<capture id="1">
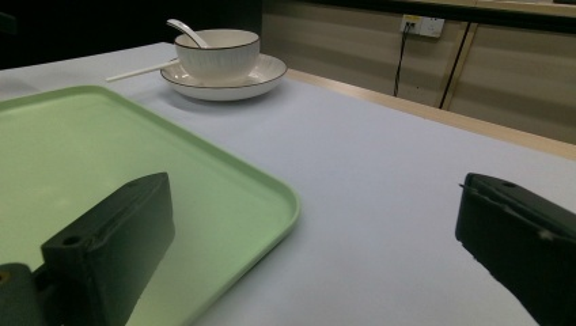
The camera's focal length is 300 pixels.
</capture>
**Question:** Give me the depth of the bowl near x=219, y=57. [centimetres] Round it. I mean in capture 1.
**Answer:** 36 cm

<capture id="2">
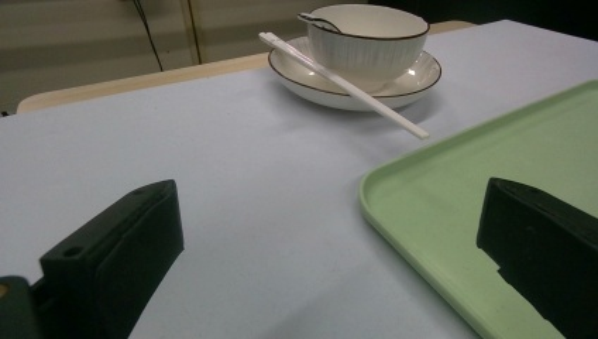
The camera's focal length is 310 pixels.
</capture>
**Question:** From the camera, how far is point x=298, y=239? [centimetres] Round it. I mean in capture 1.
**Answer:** 21 cm

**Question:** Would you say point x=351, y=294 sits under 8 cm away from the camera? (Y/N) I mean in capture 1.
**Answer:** N

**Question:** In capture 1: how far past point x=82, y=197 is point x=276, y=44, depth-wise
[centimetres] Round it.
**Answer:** 161 cm

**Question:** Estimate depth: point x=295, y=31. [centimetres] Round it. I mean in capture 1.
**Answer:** 173 cm

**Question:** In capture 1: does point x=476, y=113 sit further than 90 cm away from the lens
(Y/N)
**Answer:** Y

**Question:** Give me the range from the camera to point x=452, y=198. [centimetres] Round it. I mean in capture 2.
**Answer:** 21 cm

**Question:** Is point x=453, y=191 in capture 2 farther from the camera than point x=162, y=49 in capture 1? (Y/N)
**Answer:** N

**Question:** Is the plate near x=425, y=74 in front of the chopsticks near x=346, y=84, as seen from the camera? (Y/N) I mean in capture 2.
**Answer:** N

